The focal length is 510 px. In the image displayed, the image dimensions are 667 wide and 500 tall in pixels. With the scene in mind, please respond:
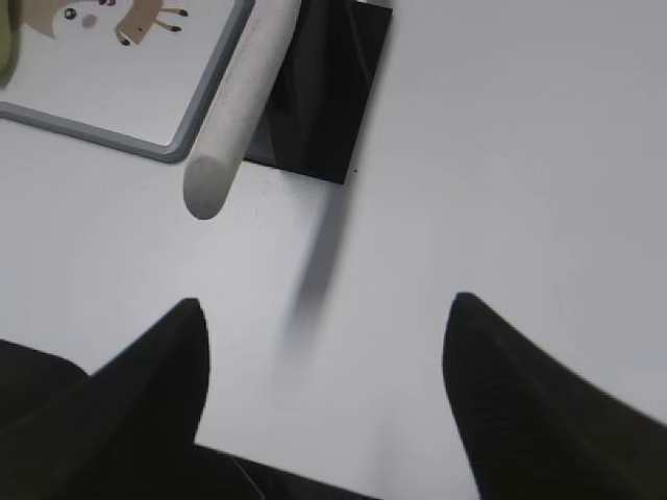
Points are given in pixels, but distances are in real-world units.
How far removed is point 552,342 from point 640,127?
174 millimetres

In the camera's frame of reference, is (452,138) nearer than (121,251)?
No

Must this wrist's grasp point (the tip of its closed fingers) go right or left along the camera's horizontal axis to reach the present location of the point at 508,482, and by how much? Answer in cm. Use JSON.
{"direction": "right", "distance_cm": 3.0}

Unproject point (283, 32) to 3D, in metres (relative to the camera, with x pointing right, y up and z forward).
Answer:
(-0.023, 0.087, 0.227)

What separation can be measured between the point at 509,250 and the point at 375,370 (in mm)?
119

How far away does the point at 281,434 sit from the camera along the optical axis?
30.4cm

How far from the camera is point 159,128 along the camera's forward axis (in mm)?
364

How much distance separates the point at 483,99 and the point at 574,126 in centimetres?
6.8

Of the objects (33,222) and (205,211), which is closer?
(205,211)

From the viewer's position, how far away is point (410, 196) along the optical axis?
0.354 m

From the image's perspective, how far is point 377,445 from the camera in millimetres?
302

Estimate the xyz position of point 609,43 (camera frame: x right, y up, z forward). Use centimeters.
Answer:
(21.0, 14.4, 39.7)

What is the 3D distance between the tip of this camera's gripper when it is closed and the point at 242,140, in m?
0.111

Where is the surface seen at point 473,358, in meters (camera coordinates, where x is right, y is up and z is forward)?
(0.028, -0.026, 0.102)

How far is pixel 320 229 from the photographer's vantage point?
1.134 feet

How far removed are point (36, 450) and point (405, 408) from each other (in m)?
0.270

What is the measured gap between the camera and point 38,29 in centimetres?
39.1

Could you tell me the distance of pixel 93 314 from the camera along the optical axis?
326mm

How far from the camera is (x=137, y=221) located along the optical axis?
34.6 cm

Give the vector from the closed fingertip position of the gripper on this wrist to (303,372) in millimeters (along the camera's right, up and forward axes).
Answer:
(-18, -62, 194)

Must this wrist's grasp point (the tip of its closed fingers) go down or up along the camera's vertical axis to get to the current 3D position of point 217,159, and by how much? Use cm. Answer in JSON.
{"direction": "up", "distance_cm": 5.3}

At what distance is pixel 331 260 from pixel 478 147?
0.135 metres

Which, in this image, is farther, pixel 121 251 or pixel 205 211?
pixel 121 251

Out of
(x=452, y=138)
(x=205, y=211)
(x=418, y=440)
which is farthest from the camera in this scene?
(x=452, y=138)

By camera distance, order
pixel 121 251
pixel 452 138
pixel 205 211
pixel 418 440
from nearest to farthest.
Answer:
pixel 205 211 → pixel 418 440 → pixel 121 251 → pixel 452 138

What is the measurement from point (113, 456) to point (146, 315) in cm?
27.3

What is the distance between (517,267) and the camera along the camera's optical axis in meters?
0.338
